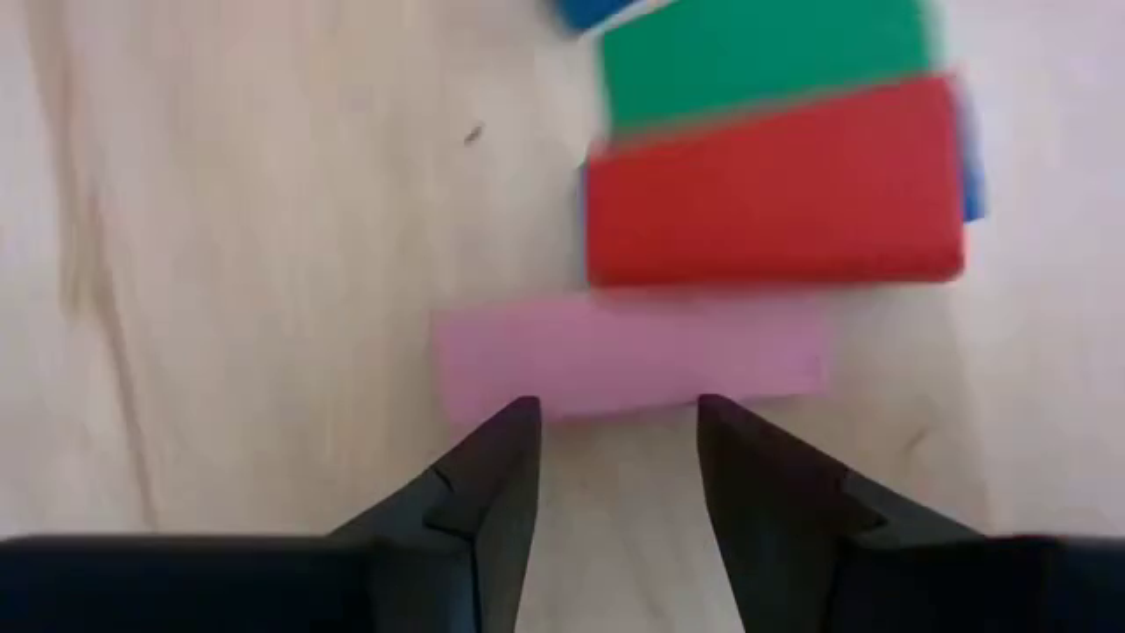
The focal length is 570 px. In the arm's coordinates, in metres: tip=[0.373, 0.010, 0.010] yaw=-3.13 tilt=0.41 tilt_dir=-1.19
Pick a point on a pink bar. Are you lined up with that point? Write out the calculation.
Pink bar: pixel (626, 350)
Spot straight below the gripper: (625, 406)
Error right in the image ≈ 0.000 m
Error up in the image ≈ 0.012 m
Image right, in the arm's axes = (cos(yaw), sin(yaw)) = (cos(-3.13), sin(-3.13)) = (-1.000, -0.012)
Image up, in the arm's axes = (-sin(yaw), cos(yaw)) = (0.012, -1.000)
Move = error right × image right + error up × image up = 0.000 × (-1.000, -0.012) + 0.012 × (0.012, -1.000) = (0.000, -0.012) m
New position = tip + move = (0.373, 0.010) + (0.000, -0.012) = (0.373, -0.002) m
Length of the move = √(0.000² + (-0.012)²) = 0.012 m
Lined up (within 0.02 m)? 0.012 < 0.02, so yes
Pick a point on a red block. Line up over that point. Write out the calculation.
Red block: pixel (805, 192)
Spot straight below the gripper: (625, 406)
Error right in the image ≈ 0.032 m
Error up in the image ≈ 0.040 m
Image right, in the arm's axes = (cos(yaw), sin(yaw)) = (cos(-3.13), sin(-3.13)) = (-1.000, -0.012)
Image up, in the arm's axes = (-sin(yaw), cos(yaw)) = (0.012, -1.000)
Move = error right × image right + error up × image up = 0.032 × (-1.000, -0.012) + 0.040 × (0.012, -1.000) = (-0.032, -0.040) m
New position = tip + move = (0.373, 0.010) + (-0.032, -0.040) = (0.341, -0.030) m
Length of the move = √((-0.032)² + (-0.040)²) = 0.051 m
Lined up before moving (within 0.02 m)? 0.051 ≥ 0.02, so no
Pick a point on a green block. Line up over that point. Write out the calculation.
Green block: pixel (716, 55)
Spot straight below the gripper: (625, 406)
Error right in the image ≈ 0.020 m
Error up in the image ≈ 0.074 m
Image right, in the arm's axes = (cos(yaw), sin(yaw)) = (cos(-3.13), sin(-3.13)) = (-1.000, -0.012)
Image up, in the arm's axes = (-sin(yaw), cos(yaw)) = (0.012, -1.000)
Move = error right × image right + error up × image up = 0.020 × (-1.000, -0.012) + 0.074 × (0.012, -1.000) = (-0.019, -0.074) m
New position = tip + move = (0.373, 0.010) + (-0.019, -0.074) = (0.354, -0.064) m
Length of the move = √((-0.019)² + (-0.074)²) = 0.076 m
Lined up before moving (within 0.02 m)? 0.076 ≥ 0.02, so no
